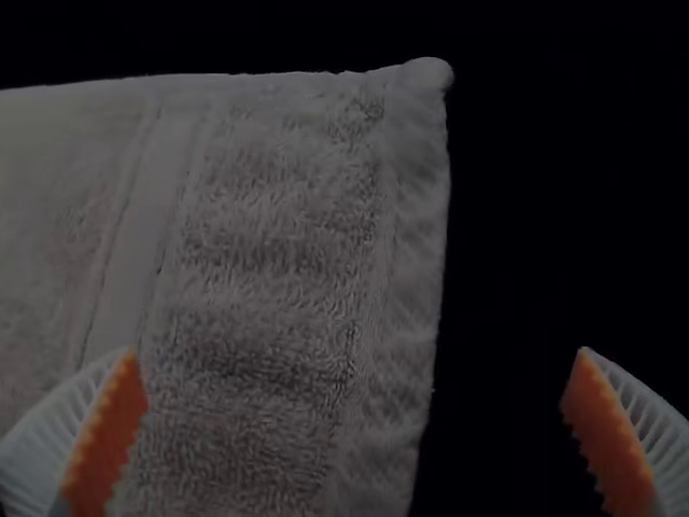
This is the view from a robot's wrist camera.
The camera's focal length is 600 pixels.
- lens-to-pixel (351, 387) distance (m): 0.12
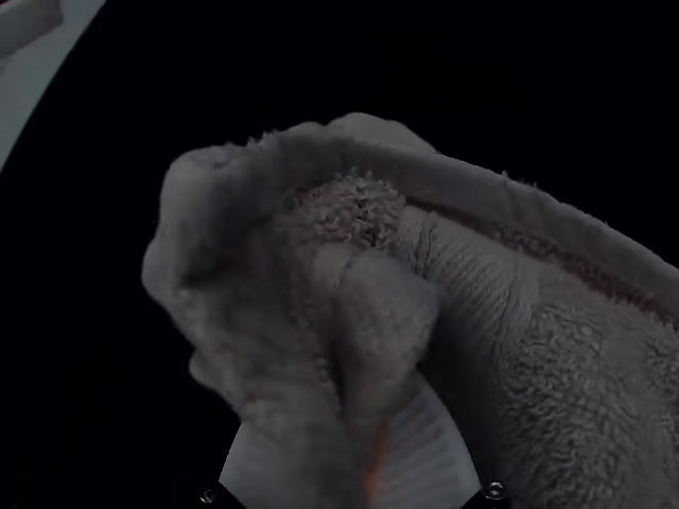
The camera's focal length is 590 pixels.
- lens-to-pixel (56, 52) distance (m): 0.42
